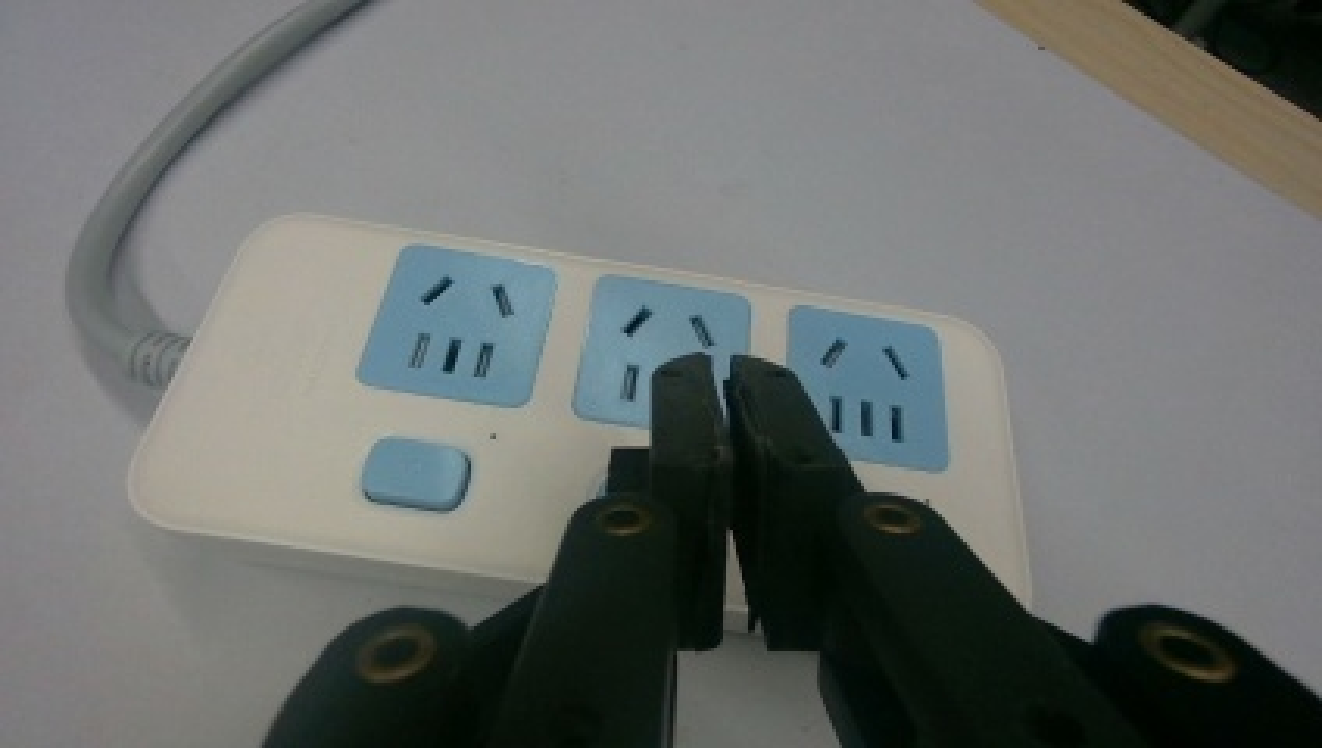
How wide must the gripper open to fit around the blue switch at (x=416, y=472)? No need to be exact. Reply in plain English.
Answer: The breadth of the blue switch at (x=416, y=472) is about 0.01 meters.
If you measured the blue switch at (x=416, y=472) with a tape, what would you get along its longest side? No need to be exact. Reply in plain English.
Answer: The true length of the blue switch at (x=416, y=472), not its pixel size, is 0.02 meters.
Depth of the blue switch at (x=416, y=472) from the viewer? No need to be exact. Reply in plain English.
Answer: From the lens, the blue switch at (x=416, y=472) is about 0.12 meters away.
